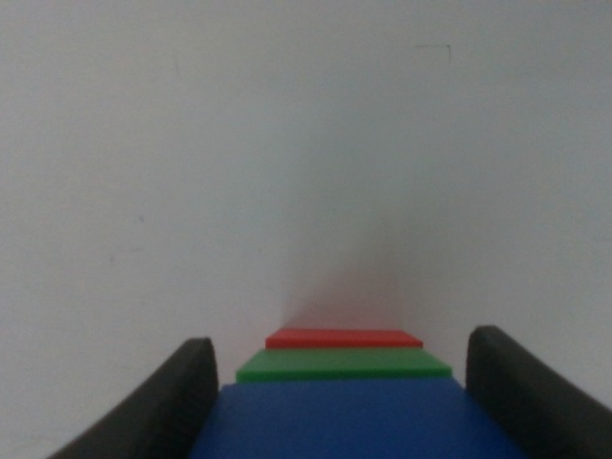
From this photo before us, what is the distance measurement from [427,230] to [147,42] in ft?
0.472

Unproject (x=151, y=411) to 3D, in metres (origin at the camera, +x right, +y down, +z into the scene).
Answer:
(-0.023, 0.027, 0.089)

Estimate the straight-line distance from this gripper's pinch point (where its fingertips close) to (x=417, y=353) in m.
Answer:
0.113

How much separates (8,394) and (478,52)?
238 millimetres

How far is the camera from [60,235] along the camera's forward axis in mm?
245

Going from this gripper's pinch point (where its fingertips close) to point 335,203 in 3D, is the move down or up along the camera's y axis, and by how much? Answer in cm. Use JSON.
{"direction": "up", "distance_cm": 4.0}

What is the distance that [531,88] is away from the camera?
0.781ft

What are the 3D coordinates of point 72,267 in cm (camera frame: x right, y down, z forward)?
(-9.6, 1.5, 24.3)

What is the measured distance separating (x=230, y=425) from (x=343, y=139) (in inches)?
6.15

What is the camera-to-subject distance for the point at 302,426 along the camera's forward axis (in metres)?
0.105

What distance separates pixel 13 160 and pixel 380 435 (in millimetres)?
212

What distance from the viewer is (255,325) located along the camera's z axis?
234 millimetres

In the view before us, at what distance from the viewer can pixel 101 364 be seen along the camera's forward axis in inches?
9.35

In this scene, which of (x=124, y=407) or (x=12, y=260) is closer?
(x=124, y=407)

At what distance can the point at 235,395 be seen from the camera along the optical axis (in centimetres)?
12.0

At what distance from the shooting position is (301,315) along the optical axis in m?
0.233

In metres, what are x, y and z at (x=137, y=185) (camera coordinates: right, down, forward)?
(-0.070, -0.018, 0.245)

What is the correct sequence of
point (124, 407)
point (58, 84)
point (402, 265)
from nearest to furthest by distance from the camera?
1. point (124, 407)
2. point (402, 265)
3. point (58, 84)

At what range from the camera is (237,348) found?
234 mm

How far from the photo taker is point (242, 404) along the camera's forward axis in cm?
11.5

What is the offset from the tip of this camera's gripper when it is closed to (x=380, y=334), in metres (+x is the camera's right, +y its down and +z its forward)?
(0.020, 0.013, 0.109)

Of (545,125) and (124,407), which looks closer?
(124,407)

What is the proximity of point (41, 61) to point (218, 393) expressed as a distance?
195mm

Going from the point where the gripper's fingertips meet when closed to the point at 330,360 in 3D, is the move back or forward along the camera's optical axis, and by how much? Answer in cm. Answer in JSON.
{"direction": "forward", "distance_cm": 9.4}

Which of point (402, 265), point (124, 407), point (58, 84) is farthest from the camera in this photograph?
point (58, 84)

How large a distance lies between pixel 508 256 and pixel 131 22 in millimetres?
188
